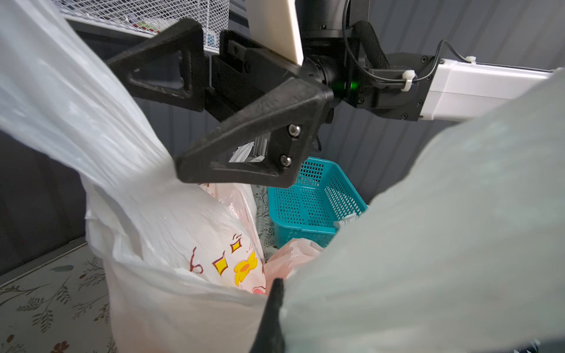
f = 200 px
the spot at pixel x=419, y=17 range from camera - 54.3 centimeters
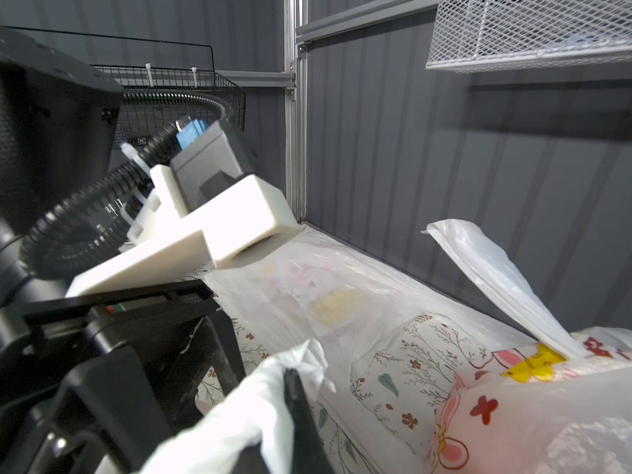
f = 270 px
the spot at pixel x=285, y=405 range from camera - 7.5 centimeters
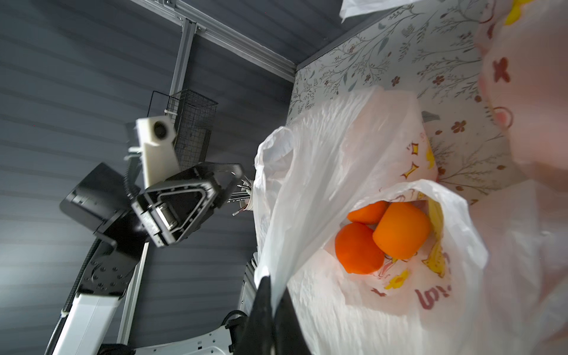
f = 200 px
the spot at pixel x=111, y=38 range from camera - 55.2 centimeters
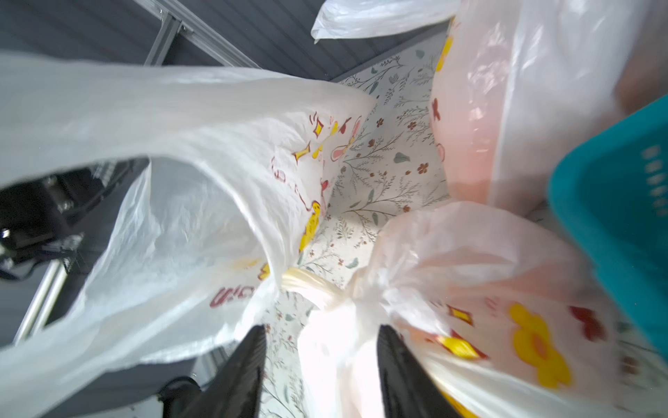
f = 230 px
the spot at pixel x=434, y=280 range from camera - 14.7 centimeters
